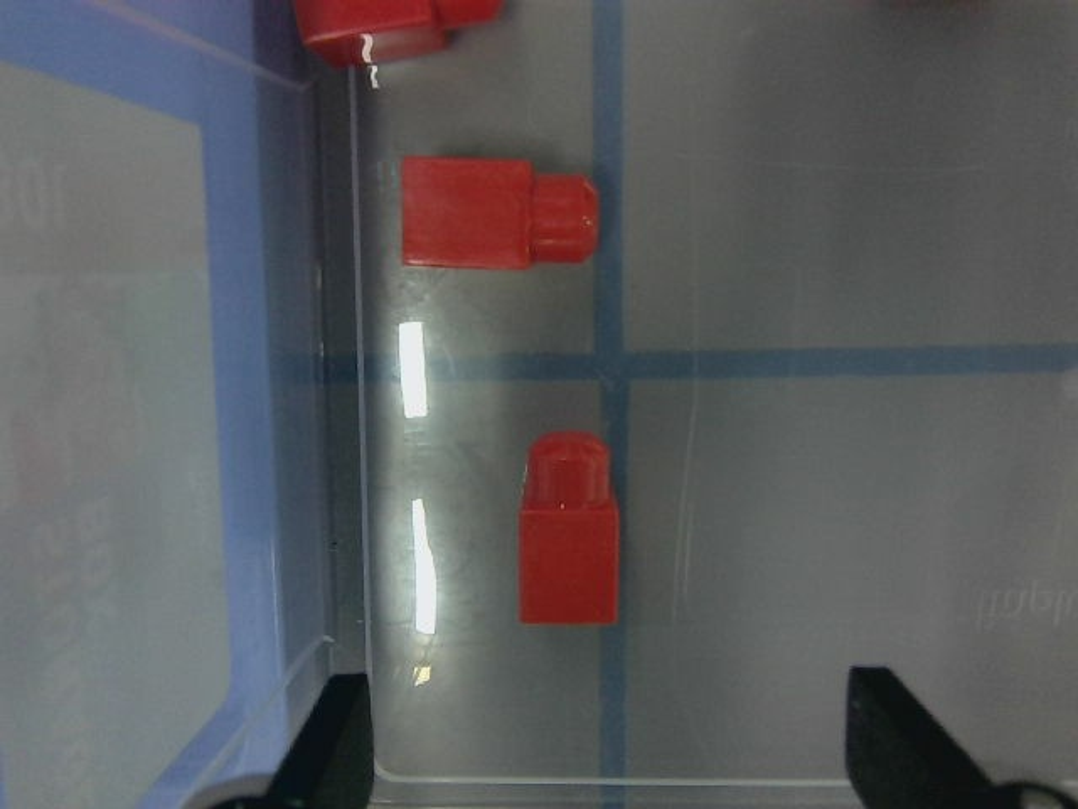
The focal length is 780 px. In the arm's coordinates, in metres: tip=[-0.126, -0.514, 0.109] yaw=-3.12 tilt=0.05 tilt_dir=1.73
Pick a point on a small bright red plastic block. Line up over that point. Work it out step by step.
Small bright red plastic block: at (570, 531)
Where the gripper would land: (583, 550)
Error right in the picture ≈ -0.004 m
Error up in the picture ≈ 0.006 m
Picture right, in the arm's axes = (cos(yaw), sin(yaw)) = (cos(-3.12), sin(-3.12)) = (-1.000, -0.022)
Picture up, in the arm's axes = (-sin(yaw), cos(yaw)) = (0.022, -1.000)
Move = error right × picture right + error up × picture up = -0.004 × (-1.000, -0.022) + 0.006 × (0.022, -1.000) = (0.004, -0.006) m
New position = tip + move = (-0.126, -0.514) + (0.004, -0.006) = (-0.122, -0.520) m
Length of the move = √(0.004² + (-0.006)²) = 0.007 m
Lined up before moving (within 0.02 m)? 0.007 < 0.02, so yes
